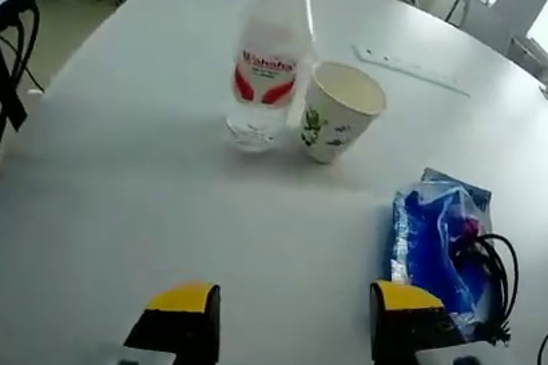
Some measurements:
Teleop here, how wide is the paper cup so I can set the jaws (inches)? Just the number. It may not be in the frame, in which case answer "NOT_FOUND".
2.4
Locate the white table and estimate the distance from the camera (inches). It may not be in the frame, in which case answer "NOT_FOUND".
(154, 191), 8.3 inches
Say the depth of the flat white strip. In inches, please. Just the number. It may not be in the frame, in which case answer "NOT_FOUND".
19.1
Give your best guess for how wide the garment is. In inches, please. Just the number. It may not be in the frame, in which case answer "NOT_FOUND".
NOT_FOUND
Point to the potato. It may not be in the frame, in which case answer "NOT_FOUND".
NOT_FOUND
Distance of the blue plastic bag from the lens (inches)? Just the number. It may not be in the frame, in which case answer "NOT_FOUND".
8.5
